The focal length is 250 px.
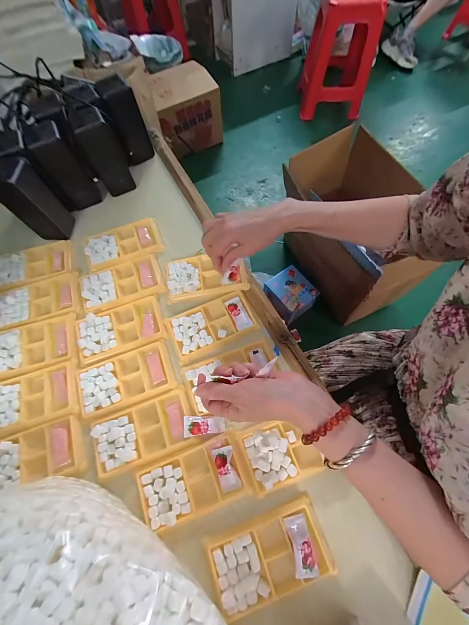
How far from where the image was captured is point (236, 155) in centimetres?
140.1

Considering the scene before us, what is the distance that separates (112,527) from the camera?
9.44 inches

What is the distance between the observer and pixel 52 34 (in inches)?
44.58

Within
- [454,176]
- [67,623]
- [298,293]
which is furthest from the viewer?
[298,293]

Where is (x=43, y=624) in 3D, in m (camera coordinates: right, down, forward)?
(-0.141, 0.230, 0.186)

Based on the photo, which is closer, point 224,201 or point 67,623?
point 67,623

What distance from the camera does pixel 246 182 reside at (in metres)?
1.365

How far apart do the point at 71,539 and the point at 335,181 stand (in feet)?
3.887

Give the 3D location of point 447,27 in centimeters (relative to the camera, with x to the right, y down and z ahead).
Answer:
(144.9, -193.7, 171.2)

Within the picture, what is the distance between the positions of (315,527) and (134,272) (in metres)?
0.443

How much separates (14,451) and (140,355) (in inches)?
7.73

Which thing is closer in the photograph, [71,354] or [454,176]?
[454,176]

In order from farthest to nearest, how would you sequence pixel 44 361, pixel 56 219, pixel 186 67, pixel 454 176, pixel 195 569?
pixel 186 67 → pixel 56 219 → pixel 44 361 → pixel 195 569 → pixel 454 176

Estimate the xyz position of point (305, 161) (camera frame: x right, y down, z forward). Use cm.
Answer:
(24.8, -53.1, 88.4)

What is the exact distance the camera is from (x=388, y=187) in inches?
39.60

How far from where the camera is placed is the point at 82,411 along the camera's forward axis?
0.351 metres

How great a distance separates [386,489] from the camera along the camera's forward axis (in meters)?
0.224

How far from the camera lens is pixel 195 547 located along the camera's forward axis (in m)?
0.301

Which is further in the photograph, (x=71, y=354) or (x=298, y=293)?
(x=298, y=293)

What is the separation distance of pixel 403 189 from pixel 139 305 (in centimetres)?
112.6

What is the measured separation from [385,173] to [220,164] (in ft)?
2.715

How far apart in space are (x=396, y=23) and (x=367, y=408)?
238.6 cm

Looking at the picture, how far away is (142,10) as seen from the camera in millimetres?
1721
